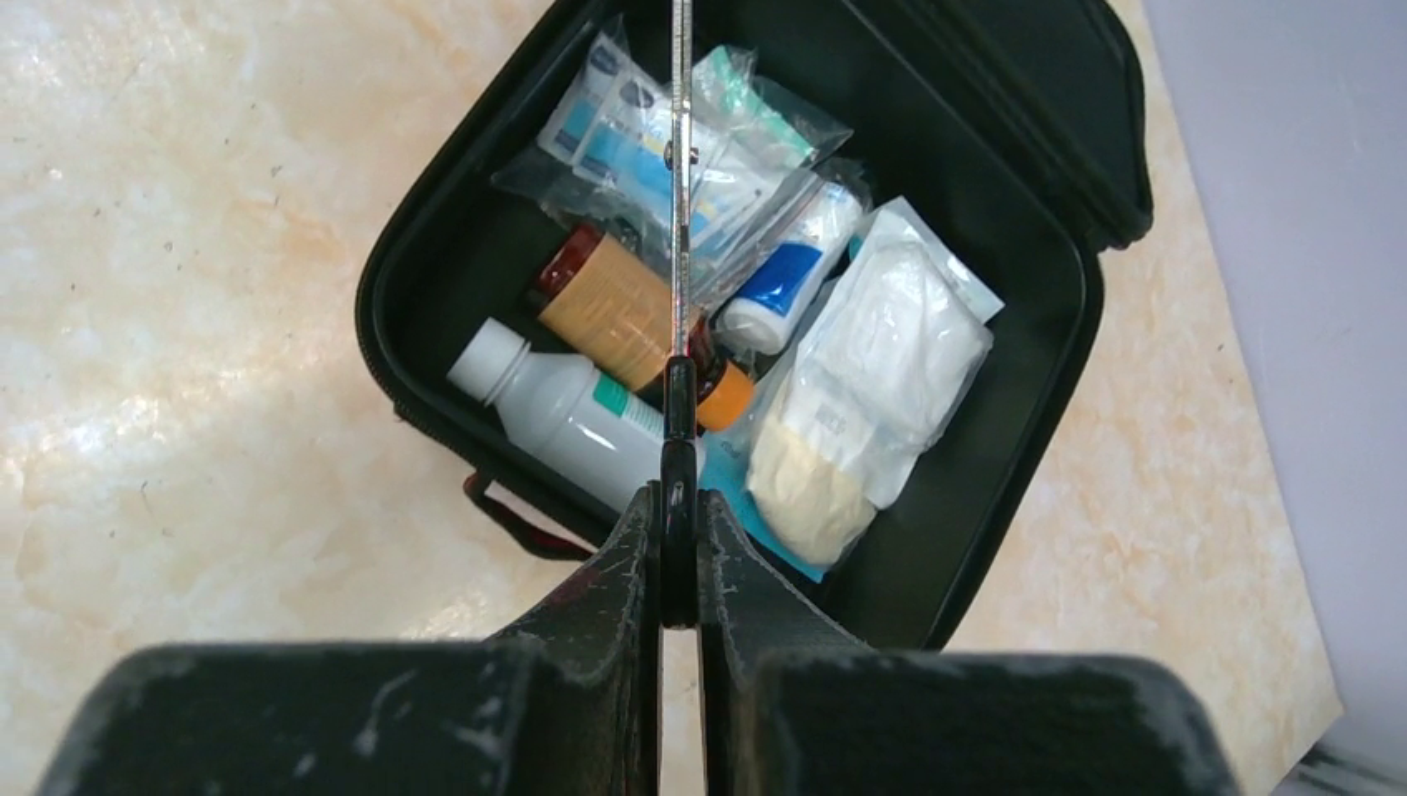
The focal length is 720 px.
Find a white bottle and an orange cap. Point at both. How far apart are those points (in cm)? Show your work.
White bottle: at (588, 430), depth ~ 26.4 cm
Orange cap: at (725, 405), depth ~ 29.8 cm
Difference in the image plane ~ 5.2 cm
Depth difference = 29.8 - 26.4 = 3.4 cm
Straight-line distance = sqrt(difference in the image plane**2 + depth difference**2) = sqrt(5.2**2 + 3.4**2) = 6.2 cm
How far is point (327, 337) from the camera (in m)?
0.276
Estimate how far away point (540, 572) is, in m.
0.307
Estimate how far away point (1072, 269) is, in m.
0.329
